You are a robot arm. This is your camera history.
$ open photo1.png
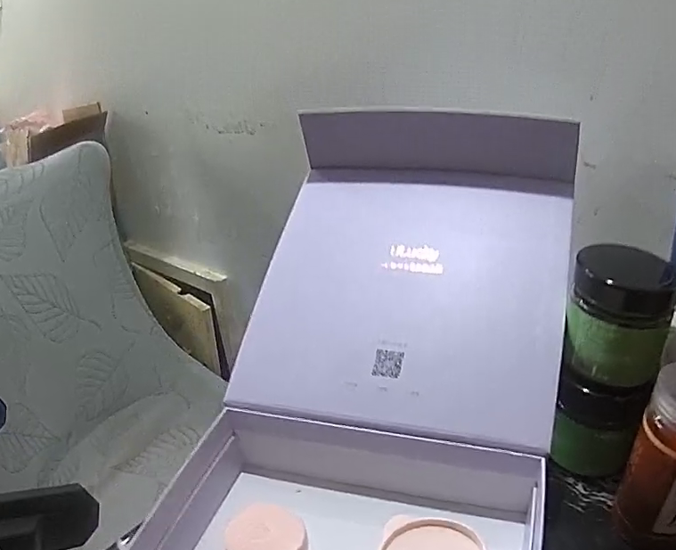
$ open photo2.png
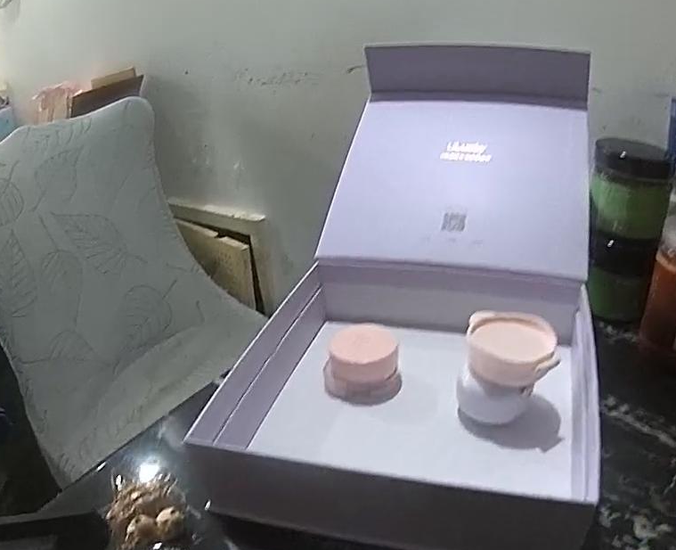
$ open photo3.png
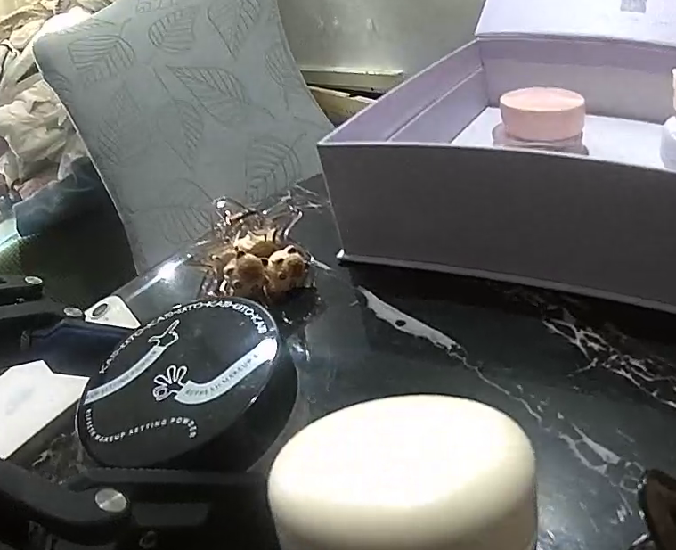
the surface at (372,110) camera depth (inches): 10.6
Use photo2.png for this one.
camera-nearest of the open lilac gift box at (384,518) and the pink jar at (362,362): open lilac gift box
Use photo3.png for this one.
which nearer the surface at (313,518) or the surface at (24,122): surface at (313,518)
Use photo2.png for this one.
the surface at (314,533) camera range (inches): 11.5
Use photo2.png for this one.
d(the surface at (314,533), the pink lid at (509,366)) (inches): 6.1
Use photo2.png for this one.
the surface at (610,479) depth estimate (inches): 11.8
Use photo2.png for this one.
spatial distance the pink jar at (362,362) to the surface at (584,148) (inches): 11.6
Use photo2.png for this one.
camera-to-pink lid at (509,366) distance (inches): 12.6
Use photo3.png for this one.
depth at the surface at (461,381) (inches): 7.2
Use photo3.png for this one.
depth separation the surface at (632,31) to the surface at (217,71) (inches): 22.0
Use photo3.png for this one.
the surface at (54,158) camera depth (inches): 74.2
